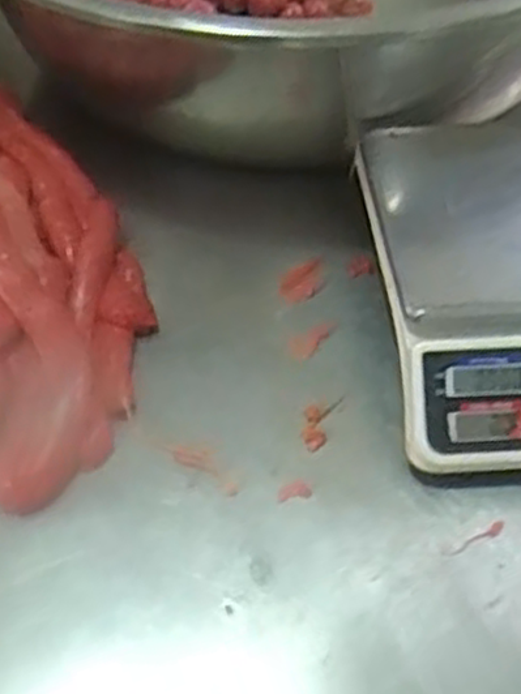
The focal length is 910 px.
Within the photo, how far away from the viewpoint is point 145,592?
2.065 feet

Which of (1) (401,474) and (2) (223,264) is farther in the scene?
(2) (223,264)

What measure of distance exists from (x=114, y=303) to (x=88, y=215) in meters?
0.091

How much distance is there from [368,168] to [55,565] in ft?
1.409

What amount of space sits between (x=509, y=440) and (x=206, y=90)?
1.505 ft

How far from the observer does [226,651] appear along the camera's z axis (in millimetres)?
612

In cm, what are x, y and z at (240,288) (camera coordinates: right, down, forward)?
(-1.9, -5.3, 83.8)

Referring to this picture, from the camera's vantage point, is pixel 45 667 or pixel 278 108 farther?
pixel 278 108

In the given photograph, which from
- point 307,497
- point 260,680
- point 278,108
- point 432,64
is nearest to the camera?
point 260,680

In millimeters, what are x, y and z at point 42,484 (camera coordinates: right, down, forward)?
(-165, 104, 677)

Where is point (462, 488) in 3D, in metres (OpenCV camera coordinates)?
(0.152, 0.107, 0.686)

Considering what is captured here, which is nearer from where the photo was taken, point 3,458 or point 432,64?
point 3,458

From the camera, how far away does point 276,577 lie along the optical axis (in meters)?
0.636

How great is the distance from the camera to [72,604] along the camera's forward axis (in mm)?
627

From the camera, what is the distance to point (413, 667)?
602 millimetres

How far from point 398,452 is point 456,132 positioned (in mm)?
302

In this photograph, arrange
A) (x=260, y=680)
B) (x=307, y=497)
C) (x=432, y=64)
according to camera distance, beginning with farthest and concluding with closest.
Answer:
(x=432, y=64)
(x=307, y=497)
(x=260, y=680)

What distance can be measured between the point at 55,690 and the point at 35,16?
545 millimetres

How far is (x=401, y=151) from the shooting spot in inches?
31.81

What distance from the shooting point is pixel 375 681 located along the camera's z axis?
600mm

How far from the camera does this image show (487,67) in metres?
0.832

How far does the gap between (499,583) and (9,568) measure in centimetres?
34.8

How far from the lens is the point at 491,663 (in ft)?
1.976
